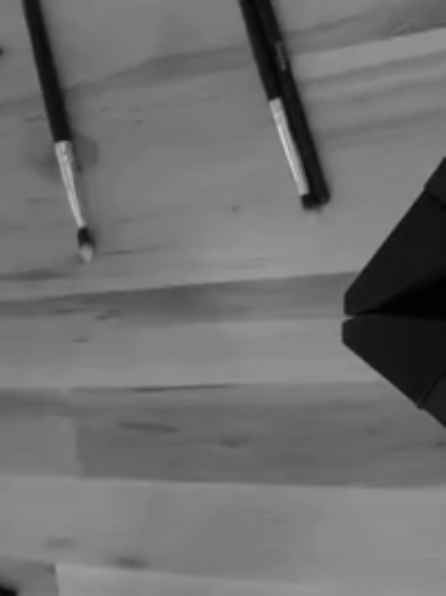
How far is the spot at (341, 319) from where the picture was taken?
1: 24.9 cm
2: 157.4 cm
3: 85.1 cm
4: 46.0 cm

1

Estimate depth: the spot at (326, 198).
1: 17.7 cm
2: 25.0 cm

2

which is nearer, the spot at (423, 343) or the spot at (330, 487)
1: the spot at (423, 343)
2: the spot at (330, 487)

1

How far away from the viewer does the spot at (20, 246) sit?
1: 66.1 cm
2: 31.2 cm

2

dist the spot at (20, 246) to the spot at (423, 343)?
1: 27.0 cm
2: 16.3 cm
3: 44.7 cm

1

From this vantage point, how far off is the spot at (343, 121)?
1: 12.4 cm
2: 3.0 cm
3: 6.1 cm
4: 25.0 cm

4

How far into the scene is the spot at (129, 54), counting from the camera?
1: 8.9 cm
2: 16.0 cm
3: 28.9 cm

3

